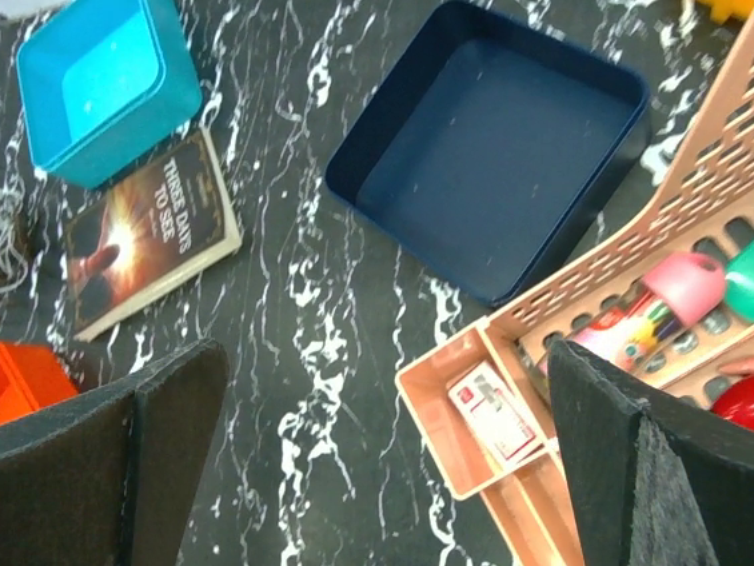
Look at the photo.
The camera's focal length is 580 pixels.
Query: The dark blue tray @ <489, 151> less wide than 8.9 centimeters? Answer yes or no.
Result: no
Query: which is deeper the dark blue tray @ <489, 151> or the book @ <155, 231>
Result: Comparing the book @ <155, 231> and the dark blue tray @ <489, 151>, the more distant object is the book.
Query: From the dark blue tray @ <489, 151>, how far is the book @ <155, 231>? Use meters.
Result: The distance separating the dark blue tray @ <489, 151> and the book @ <155, 231> is roughly 0.342 meters.
